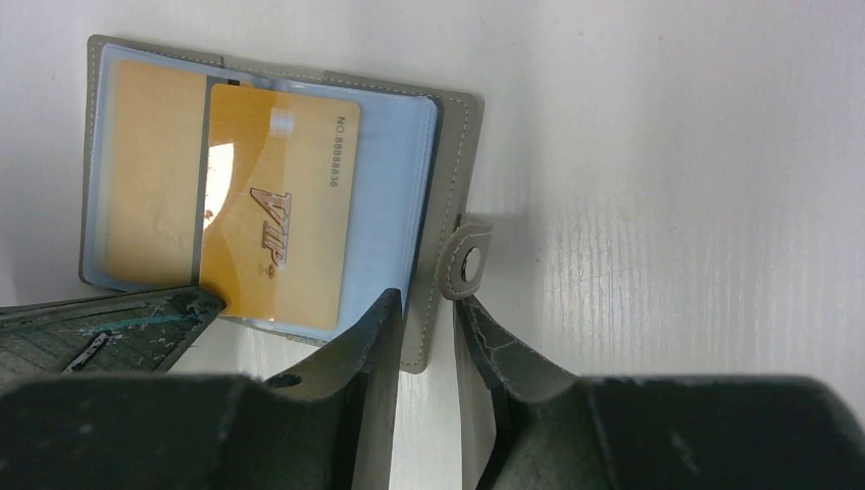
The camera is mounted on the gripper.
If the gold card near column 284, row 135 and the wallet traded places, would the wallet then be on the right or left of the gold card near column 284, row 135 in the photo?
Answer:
Left.
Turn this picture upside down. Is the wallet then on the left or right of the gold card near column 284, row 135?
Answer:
Left.
